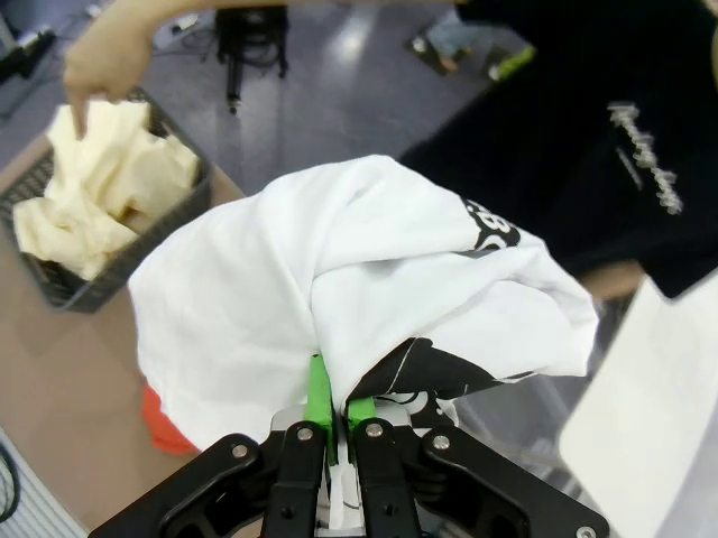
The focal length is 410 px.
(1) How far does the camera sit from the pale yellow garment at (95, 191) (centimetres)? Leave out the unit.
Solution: 43.2
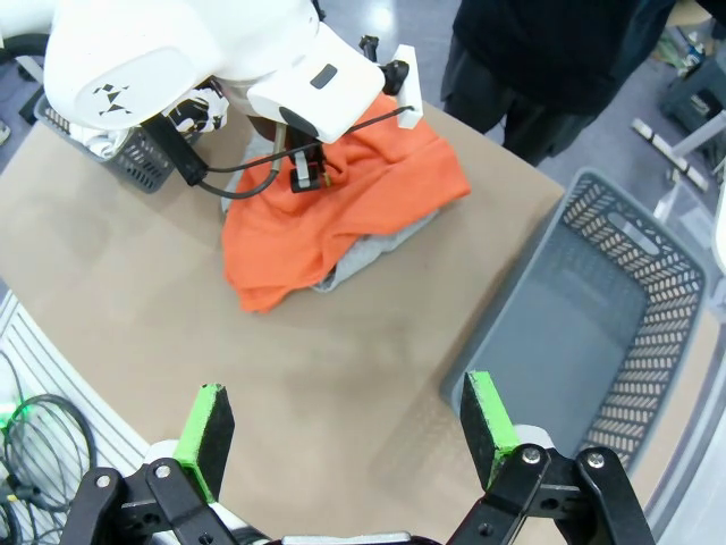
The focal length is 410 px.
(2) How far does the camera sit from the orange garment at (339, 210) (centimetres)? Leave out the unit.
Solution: 43.9
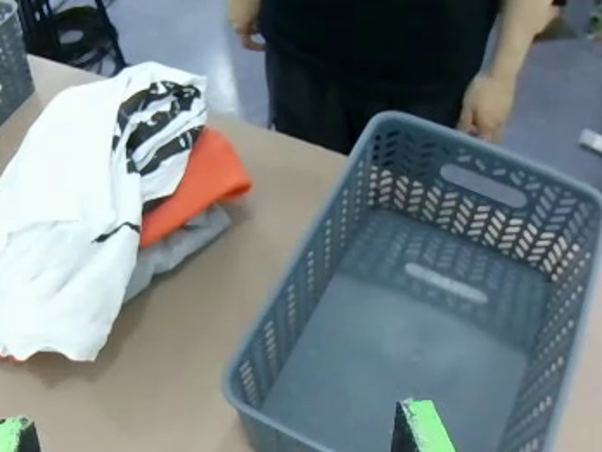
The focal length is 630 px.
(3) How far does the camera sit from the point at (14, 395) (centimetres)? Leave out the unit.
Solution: 51.8
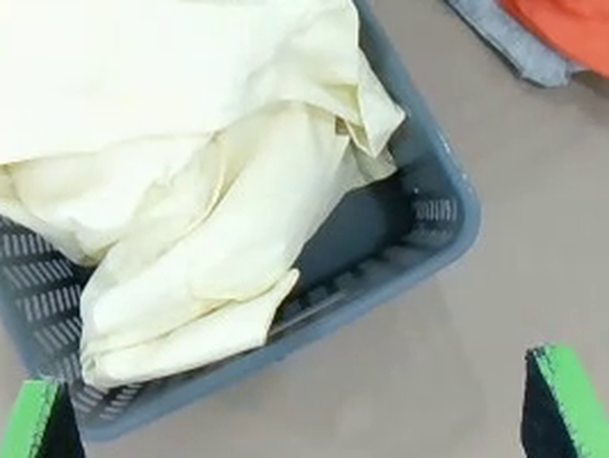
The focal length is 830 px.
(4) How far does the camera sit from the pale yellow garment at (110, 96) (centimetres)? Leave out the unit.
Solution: 34.3
